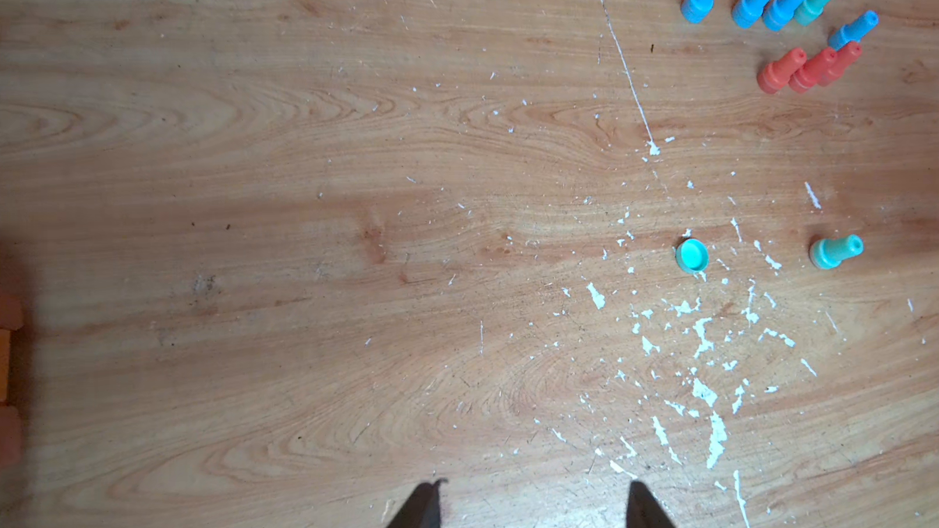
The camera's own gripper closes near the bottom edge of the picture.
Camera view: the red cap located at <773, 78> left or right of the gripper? right
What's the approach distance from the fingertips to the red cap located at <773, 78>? 364 mm
